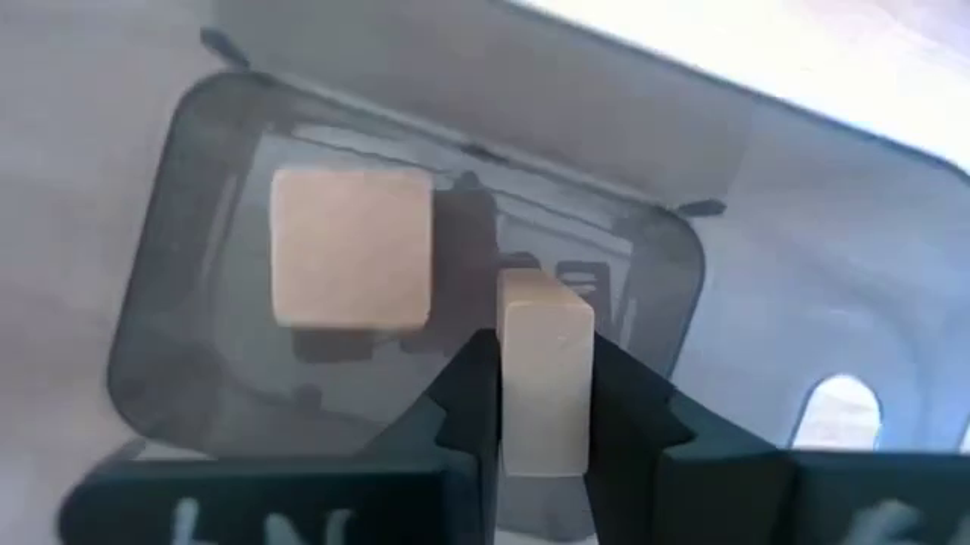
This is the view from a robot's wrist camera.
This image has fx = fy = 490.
Width-wise, the pale tan block located at [349, 214] comes in at 2.9 centimetres.
Looking through the camera, the pale tan block located at [349, 214] is about 8.9 centimetres away.
